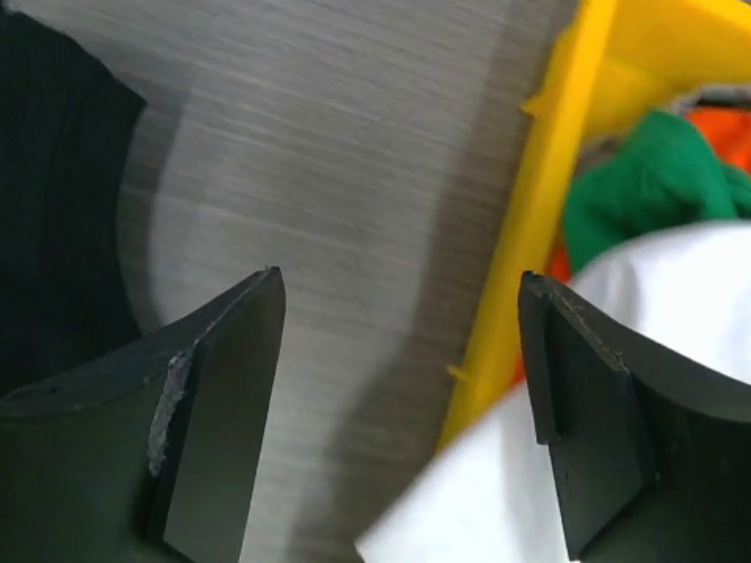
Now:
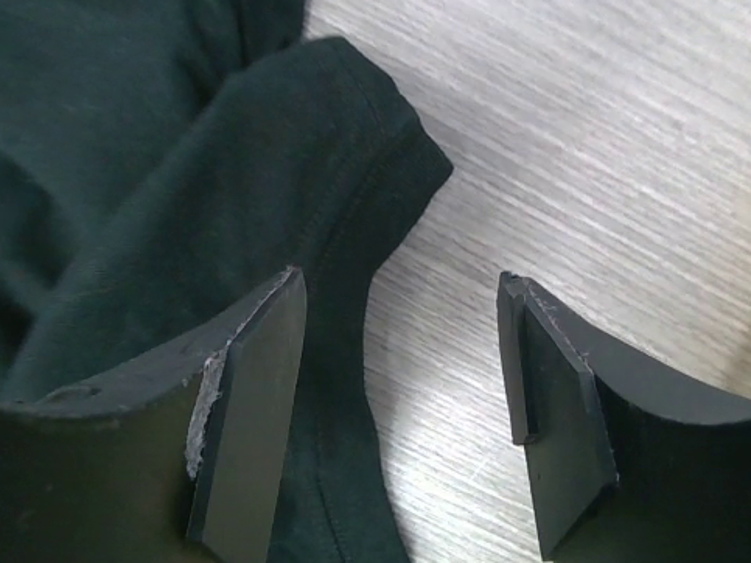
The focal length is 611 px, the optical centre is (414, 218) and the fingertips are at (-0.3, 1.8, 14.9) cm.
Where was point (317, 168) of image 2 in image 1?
[20, 122]
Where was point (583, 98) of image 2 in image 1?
[268, 42]
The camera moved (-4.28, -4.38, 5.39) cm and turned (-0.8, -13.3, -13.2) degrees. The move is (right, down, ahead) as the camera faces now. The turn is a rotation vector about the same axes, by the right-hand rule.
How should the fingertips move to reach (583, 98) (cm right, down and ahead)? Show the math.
In image 1: (268, 42)
Lens distortion: small
With the camera's turn undone = (268, 42) rotated by (0.8, 13.3, 13.2) degrees = (455, 24)
Shift in x = 455 − 583 = -128 px
Pixels from centre = 455 − 414 = 41 px
Depth = (focal length × move right − pixels from centre × move ahead) ÷ shift = (611 × (-4.28) − 41 × 5.39) ÷ (-128) = (-2615.08 − 220.99) ÷ (-128) = -2836.07 ÷ (-128) = 22.2 cm
Right of the camera = (x − centre x) × depth ÷ focal length = (583 − 414) × 22.2 ÷ 611 = 6.1 cm
Down from the camera = (y − centre y) × depth ÷ focal length = (98 − 218) × 22.2 ÷ 611 = -4.4 cm
Offset = (right, down, depth) − fingertips = (6.1, -4.4, 22.2) − (-0.3, 1.8, 14.9) = (6.4, -6.2, 7.3) cm
Would the fingertips close on that exact spot? no
